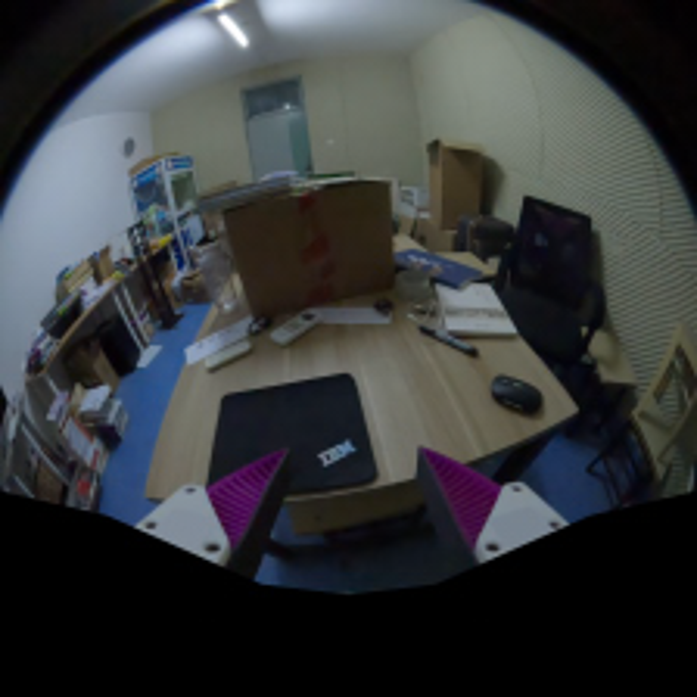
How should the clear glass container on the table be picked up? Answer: Gently, keeping it upright.
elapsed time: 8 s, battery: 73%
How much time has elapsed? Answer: 8 seconds have elapsed.
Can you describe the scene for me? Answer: This is a cluttered room with a blue floor and a light wooden table in front of the gripper. On the table are a black mat with an IBM logo, a computer mouse, a pen, some papers and a cardboard box. A black chair stands to the right, and shelves and piles of books line the left side.
depth from camera for the dark computer mouse at x=514, y=393
Measure in millimetres. Leave out the unit. Answer: 387
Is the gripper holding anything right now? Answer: No, the gripper's jaws are open and empty.
